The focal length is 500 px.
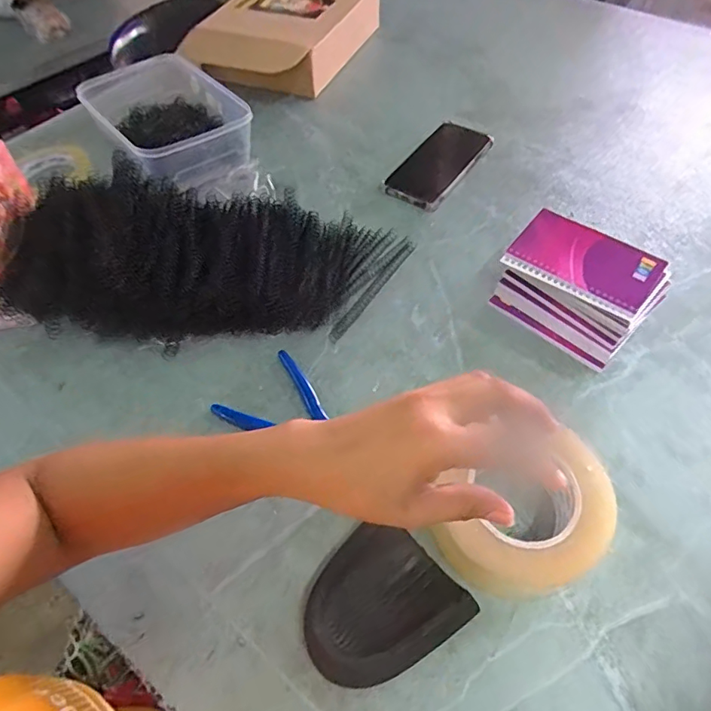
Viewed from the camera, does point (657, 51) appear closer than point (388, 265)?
No

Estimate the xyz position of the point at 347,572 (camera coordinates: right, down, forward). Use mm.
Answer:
(-6, 159, 367)

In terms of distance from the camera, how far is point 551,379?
0.489m

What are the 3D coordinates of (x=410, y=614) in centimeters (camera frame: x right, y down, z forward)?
(3.9, 18.0, 34.9)

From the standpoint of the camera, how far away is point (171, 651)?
14.55 inches

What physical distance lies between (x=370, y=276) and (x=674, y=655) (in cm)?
42.2

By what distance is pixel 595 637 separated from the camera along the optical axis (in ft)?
1.179

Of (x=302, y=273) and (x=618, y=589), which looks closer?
(x=618, y=589)

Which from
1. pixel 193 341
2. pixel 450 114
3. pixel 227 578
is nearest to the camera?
pixel 227 578

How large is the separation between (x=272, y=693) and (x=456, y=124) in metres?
0.727

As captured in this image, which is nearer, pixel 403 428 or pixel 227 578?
pixel 403 428

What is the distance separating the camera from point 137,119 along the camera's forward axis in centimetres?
84.7

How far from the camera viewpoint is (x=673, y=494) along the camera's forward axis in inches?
16.45

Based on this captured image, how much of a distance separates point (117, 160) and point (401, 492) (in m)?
0.521

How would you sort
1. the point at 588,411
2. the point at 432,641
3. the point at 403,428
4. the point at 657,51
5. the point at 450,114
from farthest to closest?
the point at 657,51 → the point at 450,114 → the point at 588,411 → the point at 432,641 → the point at 403,428

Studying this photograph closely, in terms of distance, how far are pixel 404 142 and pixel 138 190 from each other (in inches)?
14.12

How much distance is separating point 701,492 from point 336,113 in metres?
0.673

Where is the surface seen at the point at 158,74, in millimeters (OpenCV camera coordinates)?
(-333, -475, 848)

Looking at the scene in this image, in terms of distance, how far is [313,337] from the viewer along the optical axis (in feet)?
1.713

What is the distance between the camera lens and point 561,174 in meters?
0.679

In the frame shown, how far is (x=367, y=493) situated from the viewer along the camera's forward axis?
9.77 inches

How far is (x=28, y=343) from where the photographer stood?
0.552 meters

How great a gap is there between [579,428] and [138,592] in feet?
1.303
